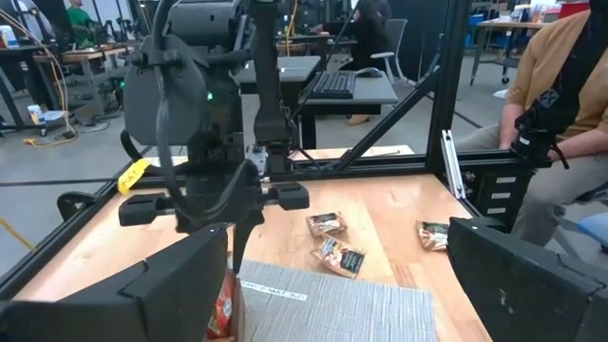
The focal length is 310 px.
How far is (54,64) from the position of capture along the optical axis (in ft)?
12.113

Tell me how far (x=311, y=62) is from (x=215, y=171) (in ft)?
4.227

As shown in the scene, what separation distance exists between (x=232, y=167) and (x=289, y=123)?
39.4 centimetres

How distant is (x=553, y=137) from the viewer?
0.694 m

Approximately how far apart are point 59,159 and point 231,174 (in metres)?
3.863

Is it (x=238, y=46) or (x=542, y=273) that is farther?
(x=238, y=46)

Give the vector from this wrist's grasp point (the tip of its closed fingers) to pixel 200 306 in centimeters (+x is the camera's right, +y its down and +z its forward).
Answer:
(-3.9, 1.7, -2.6)

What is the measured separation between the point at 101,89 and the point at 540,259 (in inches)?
217.77

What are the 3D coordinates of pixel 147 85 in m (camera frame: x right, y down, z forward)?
(-0.110, -0.061, 0.212)

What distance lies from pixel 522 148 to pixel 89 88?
505.9 centimetres

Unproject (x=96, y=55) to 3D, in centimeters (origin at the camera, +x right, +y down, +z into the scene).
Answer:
(-271.2, -153.3, 393.1)

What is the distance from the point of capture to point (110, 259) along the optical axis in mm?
489

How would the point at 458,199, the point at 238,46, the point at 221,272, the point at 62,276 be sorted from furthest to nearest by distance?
the point at 458,199, the point at 62,276, the point at 238,46, the point at 221,272

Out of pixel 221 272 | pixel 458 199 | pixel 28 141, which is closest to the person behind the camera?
pixel 221 272

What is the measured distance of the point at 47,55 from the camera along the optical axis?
12.133ft

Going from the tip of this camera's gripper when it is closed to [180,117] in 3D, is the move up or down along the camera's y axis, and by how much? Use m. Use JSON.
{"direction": "up", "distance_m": 0.059}

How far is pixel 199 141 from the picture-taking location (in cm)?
26.7

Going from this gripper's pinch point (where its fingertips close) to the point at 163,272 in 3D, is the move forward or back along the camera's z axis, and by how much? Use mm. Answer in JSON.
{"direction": "back", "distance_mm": 41}

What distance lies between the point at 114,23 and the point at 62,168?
2590mm

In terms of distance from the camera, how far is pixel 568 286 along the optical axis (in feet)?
0.199

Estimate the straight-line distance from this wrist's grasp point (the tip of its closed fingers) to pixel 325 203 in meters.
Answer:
0.510

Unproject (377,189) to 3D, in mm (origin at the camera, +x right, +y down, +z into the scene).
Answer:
(152, 32, 660)

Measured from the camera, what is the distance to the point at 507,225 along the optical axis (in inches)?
30.46

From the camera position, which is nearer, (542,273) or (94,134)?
(542,273)

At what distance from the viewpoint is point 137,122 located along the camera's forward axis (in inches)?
8.43

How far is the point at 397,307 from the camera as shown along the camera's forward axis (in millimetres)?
391

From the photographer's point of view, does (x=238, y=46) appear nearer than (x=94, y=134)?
Yes
